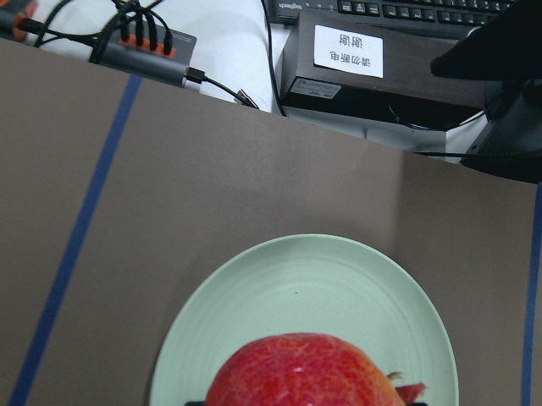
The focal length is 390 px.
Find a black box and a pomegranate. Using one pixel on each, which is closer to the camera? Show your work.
Black box: pixel (364, 59), depth ≈ 43.2 cm
Pomegranate: pixel (305, 372), depth ≈ 15.3 cm
Compare the depths: 15.3 < 43.2
Closer: pomegranate
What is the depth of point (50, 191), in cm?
29.6
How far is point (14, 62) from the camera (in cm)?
31.0
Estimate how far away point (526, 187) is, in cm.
39.9
